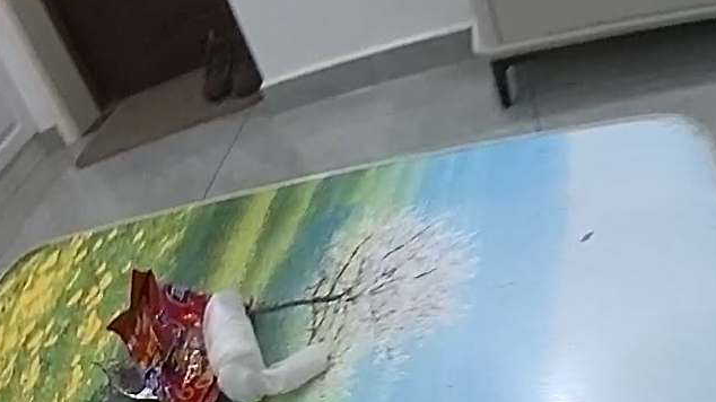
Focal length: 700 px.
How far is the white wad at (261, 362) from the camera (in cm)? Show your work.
Real size ≈ 5.6 cm
Opposite edges: (203, 329), (303, 386)
Size in pixels = √((303 - 203)² + (386 - 329)²) = 115 px
Distance = focal length × real size / size in pixels = 700 × 5.6 / 115 = 34.1 cm
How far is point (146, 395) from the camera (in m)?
0.349
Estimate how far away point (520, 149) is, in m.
0.426
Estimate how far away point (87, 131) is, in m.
2.351
